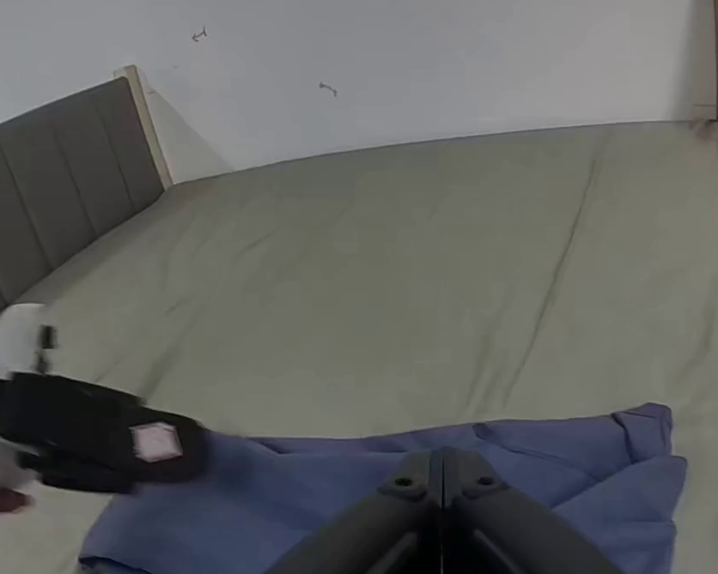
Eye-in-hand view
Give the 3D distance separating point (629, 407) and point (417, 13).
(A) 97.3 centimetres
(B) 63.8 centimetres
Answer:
(A)
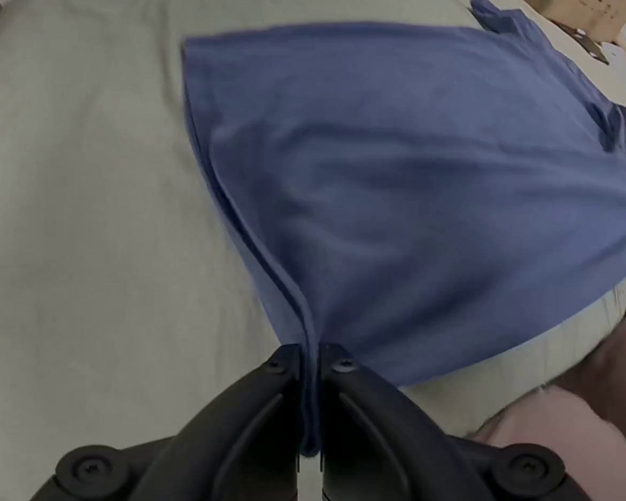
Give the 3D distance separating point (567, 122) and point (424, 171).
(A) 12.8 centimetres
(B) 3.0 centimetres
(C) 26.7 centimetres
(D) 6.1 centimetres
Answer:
(C)
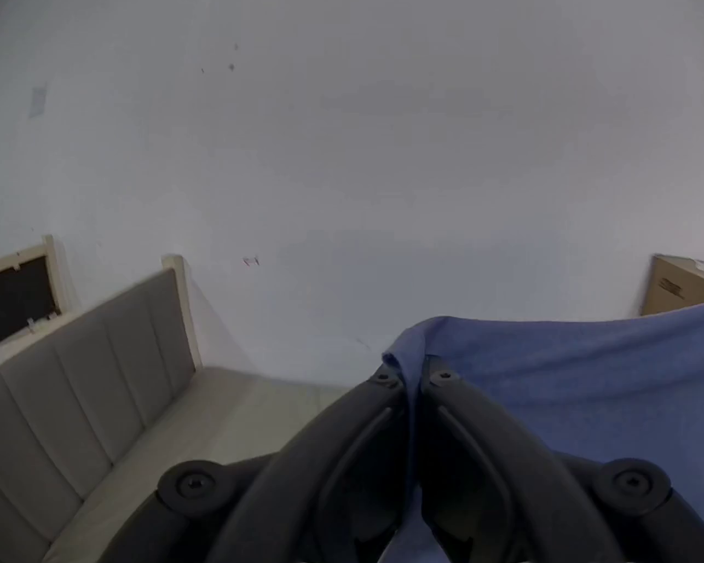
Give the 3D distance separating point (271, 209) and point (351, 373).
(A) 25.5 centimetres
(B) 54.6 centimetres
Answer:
(B)
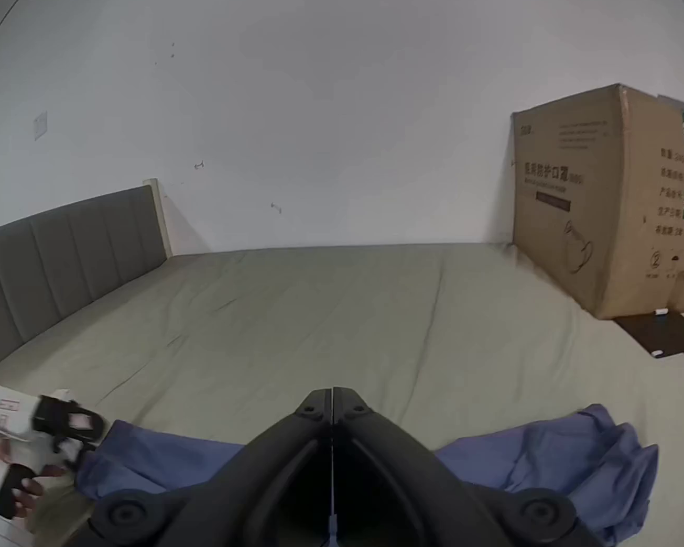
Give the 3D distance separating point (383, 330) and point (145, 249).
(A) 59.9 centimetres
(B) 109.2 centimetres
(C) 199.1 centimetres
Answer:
(B)
